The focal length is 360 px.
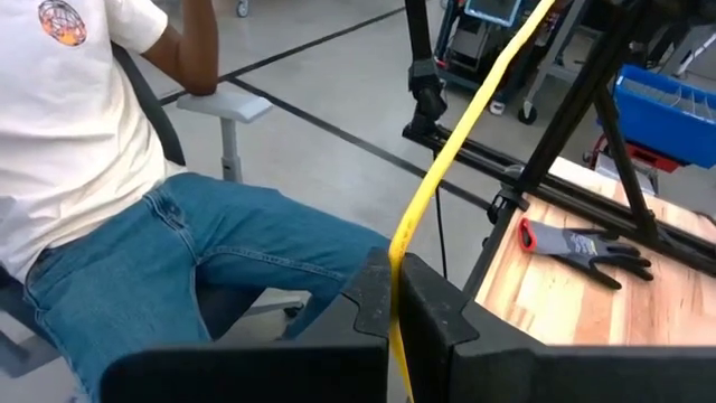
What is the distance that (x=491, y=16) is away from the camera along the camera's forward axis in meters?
2.15

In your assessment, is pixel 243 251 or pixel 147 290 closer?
pixel 147 290

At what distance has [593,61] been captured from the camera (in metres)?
0.54

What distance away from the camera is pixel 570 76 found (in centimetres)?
228.2

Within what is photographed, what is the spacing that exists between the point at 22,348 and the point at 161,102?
5.748 feet

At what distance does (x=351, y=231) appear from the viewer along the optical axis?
28.43 inches

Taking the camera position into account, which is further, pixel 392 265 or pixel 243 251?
pixel 243 251

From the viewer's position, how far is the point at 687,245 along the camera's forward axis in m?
0.65

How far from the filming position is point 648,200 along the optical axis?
0.75 metres

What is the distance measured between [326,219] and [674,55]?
2559mm

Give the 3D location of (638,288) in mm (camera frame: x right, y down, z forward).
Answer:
(452, 137, 582)

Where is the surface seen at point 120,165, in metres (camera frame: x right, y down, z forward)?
(-0.459, -0.074, 0.688)

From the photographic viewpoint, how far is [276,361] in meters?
0.04

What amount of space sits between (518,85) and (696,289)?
2147 millimetres

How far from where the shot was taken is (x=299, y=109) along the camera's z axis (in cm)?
225.5

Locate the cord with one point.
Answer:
(450, 157)

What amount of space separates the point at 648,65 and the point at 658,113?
1302 mm

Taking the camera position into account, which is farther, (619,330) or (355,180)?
(355,180)
